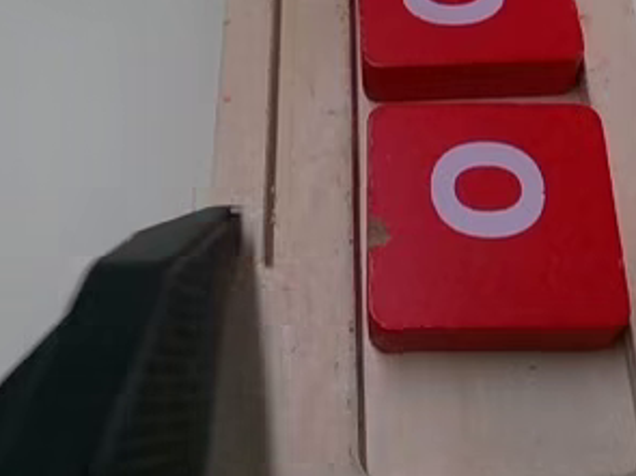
Operator: Say the depth of the spot at (212, 102). Give it in cm.
Robot: 12.8 cm.
Operator: How far away from the viewer does the spot at (611, 259) sit (cm)?
Robot: 9.8 cm.
Operator: depth of the spot at (382, 253)
Give it in cm.
Robot: 10.1 cm.
Operator: depth of the spot at (225, 356)
Give it in cm.
Robot: 10.5 cm.
Operator: Give an estimate of the distance between the spot at (350, 367) and the spot at (212, 102). Give it in cm.
Robot: 4.7 cm.
